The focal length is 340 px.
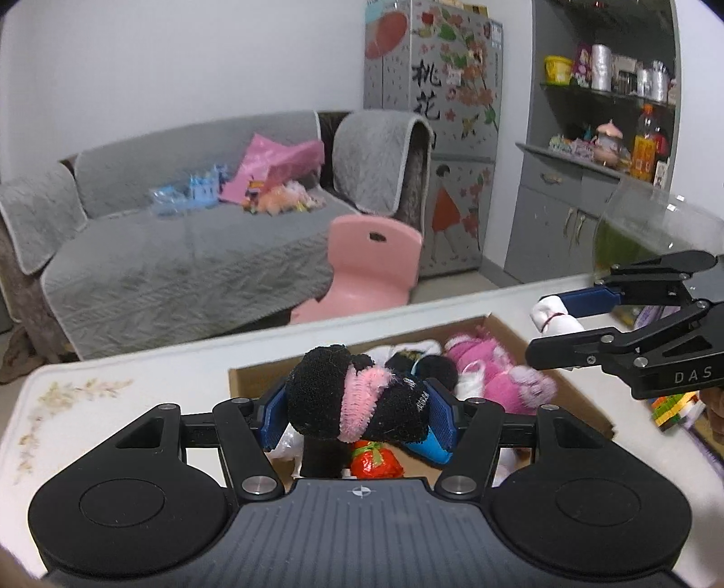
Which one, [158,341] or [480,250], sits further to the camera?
[480,250]

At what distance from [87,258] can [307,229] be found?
0.765 meters

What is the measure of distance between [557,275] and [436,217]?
56.5 centimetres

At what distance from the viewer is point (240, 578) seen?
0.033 metres

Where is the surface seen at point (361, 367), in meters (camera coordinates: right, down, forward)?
(0.000, 0.025, 0.140)

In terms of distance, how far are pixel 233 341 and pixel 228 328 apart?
2.247 ft

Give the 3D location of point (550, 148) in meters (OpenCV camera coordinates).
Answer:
(0.767, -0.645, 1.101)

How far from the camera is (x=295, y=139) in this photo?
1.320 metres

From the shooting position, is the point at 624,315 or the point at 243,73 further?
the point at 243,73

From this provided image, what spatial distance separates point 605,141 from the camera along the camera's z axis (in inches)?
32.65

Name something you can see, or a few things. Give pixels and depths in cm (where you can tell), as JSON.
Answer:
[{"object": "cardboard box", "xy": [511, 335], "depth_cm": 37.3}, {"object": "white tabletop", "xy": [135, 407]}, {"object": "white roll", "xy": [551, 319], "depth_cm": 17.6}, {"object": "pink plush", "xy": [492, 367], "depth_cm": 30.2}]

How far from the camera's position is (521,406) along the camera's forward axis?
0.256 m

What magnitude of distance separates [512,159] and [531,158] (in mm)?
115

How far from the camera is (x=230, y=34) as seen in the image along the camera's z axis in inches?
41.85

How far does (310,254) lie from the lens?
1034 millimetres

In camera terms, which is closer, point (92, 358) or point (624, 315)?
point (624, 315)

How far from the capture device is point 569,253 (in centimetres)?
110.5

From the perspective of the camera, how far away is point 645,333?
0.115 m
